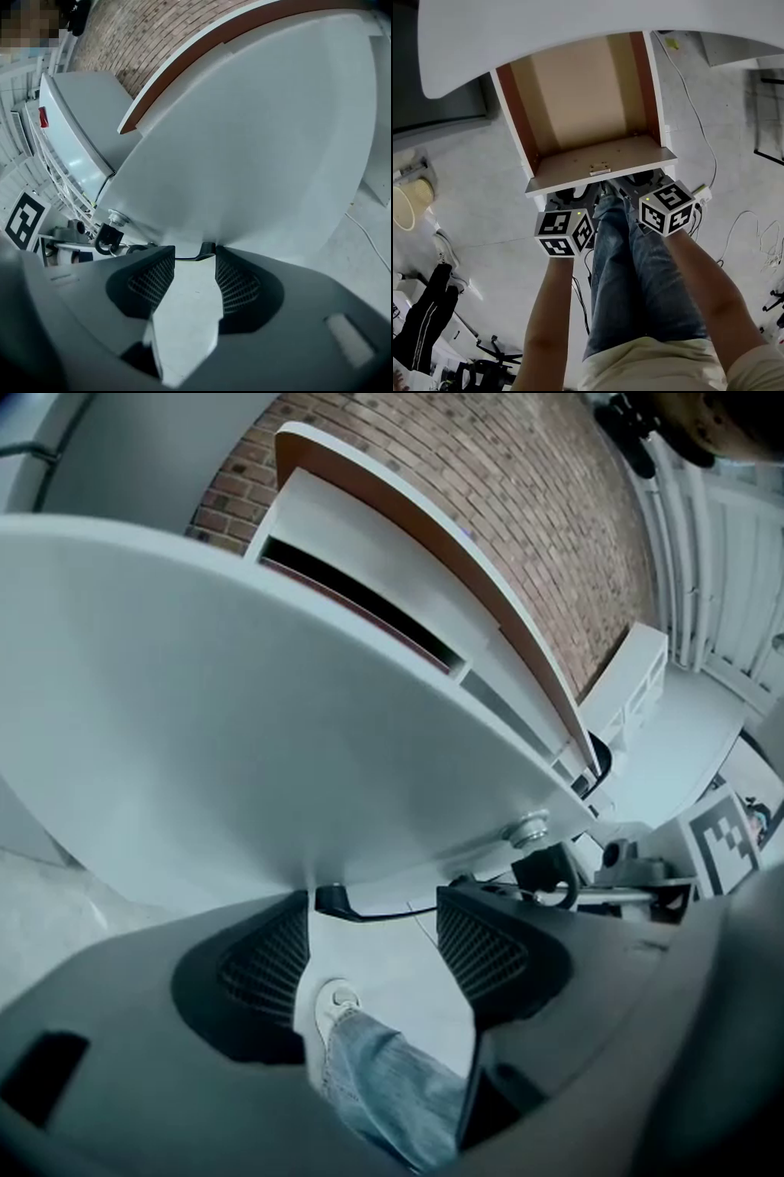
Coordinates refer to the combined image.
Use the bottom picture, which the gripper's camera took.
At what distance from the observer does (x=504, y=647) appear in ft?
1.09

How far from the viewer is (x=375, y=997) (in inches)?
17.50

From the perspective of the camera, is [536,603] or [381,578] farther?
[536,603]

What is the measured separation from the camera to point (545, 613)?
84.4cm

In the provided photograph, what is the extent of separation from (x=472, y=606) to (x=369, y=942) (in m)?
0.73

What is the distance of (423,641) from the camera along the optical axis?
0.949ft

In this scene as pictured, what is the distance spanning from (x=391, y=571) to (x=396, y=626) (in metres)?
0.07

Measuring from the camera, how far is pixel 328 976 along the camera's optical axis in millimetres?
412

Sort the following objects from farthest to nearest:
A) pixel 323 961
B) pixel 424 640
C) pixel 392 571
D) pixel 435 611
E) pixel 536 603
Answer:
1. pixel 536 603
2. pixel 323 961
3. pixel 424 640
4. pixel 435 611
5. pixel 392 571

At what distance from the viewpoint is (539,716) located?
49.1cm

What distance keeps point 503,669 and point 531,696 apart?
0.12 metres

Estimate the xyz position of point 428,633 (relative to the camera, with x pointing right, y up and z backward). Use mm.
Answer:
(50, 198, -272)

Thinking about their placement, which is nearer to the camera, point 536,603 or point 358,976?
point 358,976

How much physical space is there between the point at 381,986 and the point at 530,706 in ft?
2.44

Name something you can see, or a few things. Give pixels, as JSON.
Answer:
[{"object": "dark drawer handle", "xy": [334, 903]}, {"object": "panel", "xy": [227, 701]}]

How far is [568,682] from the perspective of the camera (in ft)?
3.98

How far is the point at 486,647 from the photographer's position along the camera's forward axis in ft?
1.05

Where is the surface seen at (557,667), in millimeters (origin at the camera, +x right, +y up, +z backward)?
(267, 184, -307)
